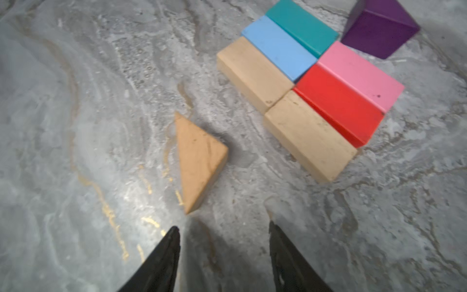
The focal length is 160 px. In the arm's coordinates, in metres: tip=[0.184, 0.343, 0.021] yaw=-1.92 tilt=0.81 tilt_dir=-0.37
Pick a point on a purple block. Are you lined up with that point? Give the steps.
Purple block: at (380, 26)
Going straight down, the gripper lands at: (227, 232)
Error right in the picture ≈ 0.125 m
Error up in the picture ≈ 0.145 m
Picture right, in the arm's axes = (cos(yaw), sin(yaw)) = (cos(-1.92), sin(-1.92)) = (-0.342, -0.940)
Picture up, in the arm's axes = (-sin(yaw), cos(yaw)) = (0.940, -0.342)
Move = error right × picture right + error up × picture up = 0.125 × (-0.342, -0.940) + 0.145 × (0.940, -0.342) = (0.094, -0.167) m
Target = tip + move = (0.184, 0.343) + (0.094, -0.167) = (0.278, 0.176) m
Length of the move = √(0.094² + (-0.167)²) = 0.192 m
Lined up (within 0.02 m)? 0.192 ≥ 0.02, so no
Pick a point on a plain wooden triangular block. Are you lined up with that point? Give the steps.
Plain wooden triangular block: at (202, 151)
Going straight down, the gripper lands at: (227, 232)
Error right in the picture ≈ -0.015 m
Error up in the picture ≈ 0.045 m
Picture right, in the arm's axes = (cos(yaw), sin(yaw)) = (cos(-1.92), sin(-1.92)) = (-0.342, -0.940)
Picture up, in the arm's axes = (-sin(yaw), cos(yaw)) = (0.940, -0.342)
Move = error right × picture right + error up × picture up = -0.015 × (-0.342, -0.940) + 0.045 × (0.940, -0.342) = (0.047, -0.001) m
Target = tip + move = (0.184, 0.343) + (0.047, -0.001) = (0.231, 0.342) m
Length of the move = √(0.047² + (-0.001)²) = 0.047 m
Lined up (within 0.02 m)? 0.047 ≥ 0.02, so no
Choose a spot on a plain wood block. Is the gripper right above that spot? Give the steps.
Plain wood block: at (320, 148)
Going straight down, the gripper lands at: (227, 232)
Error right in the picture ≈ 0.063 m
Error up in the picture ≈ 0.051 m
Picture right, in the arm's axes = (cos(yaw), sin(yaw)) = (cos(-1.92), sin(-1.92)) = (-0.342, -0.940)
Picture up, in the arm's axes = (-sin(yaw), cos(yaw)) = (0.940, -0.342)
Move = error right × picture right + error up × picture up = 0.063 × (-0.342, -0.940) + 0.051 × (0.940, -0.342) = (0.026, -0.077) m
Target = tip + move = (0.184, 0.343) + (0.026, -0.077) = (0.210, 0.266) m
Length of the move = √(0.026² + (-0.077)²) = 0.081 m
Lined up (within 0.02 m)? 0.081 ≥ 0.02, so no
